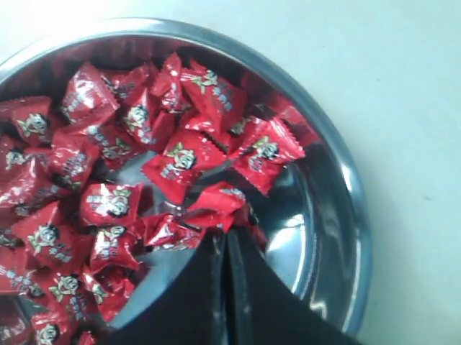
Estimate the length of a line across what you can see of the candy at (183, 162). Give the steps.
True span: about 4.0 cm
Edge pixels: (159, 187), (207, 139)
Apparent span = sqrt((207 - 159)^2 + (187 - 139)^2) = 68 px
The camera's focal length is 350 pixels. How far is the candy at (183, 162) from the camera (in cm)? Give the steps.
Distance = focal length * true span / apparent span = 350 * 4.0 / 68 = 20.6 cm
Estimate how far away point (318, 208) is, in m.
0.201
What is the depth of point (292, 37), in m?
0.205
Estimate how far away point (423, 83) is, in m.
0.200
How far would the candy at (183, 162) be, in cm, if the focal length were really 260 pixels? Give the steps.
Distance = focal length * true span / apparent span = 260 * 4.0 / 68 = 15.3 cm
